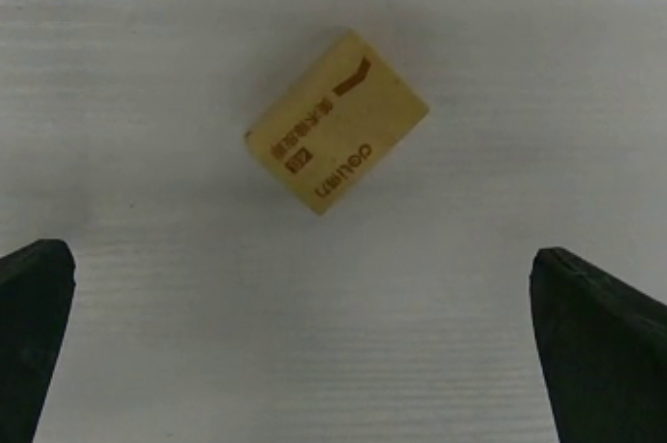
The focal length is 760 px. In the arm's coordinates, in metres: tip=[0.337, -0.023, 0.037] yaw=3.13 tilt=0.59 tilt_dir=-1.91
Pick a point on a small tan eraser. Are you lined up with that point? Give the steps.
Small tan eraser: pixel (343, 117)
Spot straight below the gripper: (280, 219)
Offset right in the picture: about 0.012 m
Offset up in the picture: about 0.025 m
Picture right, in the arm's axes = (cos(yaw), sin(yaw)) = (cos(3.13), sin(3.13)) = (-1.000, 0.012)
Picture up, in the arm's axes = (-sin(yaw), cos(yaw)) = (-0.012, -1.000)
Move = offset right * picture right + offset up * picture up = 0.012 * (-1.000, 0.012) + 0.025 * (-0.012, -1.000) = (-0.012, -0.025) m
Target = tip + move = (0.337, -0.023) + (-0.012, -0.025) = (0.325, -0.048) m
Length of the move = sqrt((-0.012)^2 + (-0.025)^2) = 0.028 m
Lined up (within 0.02 m)? 0.028 >= 0.02, so no
